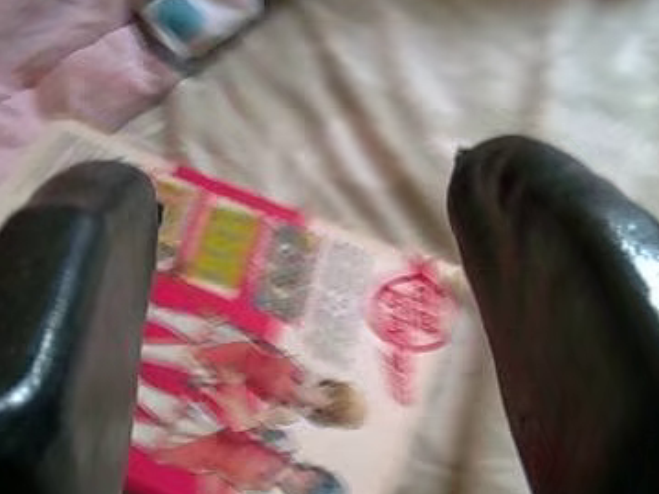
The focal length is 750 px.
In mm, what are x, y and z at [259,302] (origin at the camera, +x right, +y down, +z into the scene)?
(-30, 24, 310)

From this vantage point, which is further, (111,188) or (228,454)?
(228,454)

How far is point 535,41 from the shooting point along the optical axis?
0.47 metres

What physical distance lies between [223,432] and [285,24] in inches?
10.21

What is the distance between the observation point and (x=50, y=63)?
370 millimetres

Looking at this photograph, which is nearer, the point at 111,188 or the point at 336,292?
the point at 111,188

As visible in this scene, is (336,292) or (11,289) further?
(336,292)

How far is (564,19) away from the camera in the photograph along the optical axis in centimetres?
48.4

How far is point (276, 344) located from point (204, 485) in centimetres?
6.5

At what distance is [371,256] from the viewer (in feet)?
1.10

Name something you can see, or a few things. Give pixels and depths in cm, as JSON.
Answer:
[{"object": "magazine", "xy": [250, 362], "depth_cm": 29.3}]

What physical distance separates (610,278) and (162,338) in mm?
247

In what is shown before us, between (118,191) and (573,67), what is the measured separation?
42.5 centimetres

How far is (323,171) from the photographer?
1.227ft

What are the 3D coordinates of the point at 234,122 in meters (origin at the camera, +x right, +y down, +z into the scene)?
(-0.050, -0.064, 0.386)

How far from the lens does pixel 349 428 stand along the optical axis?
28.3cm

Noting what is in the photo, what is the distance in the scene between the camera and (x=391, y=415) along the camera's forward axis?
0.29 metres

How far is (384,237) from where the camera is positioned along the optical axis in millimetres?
352
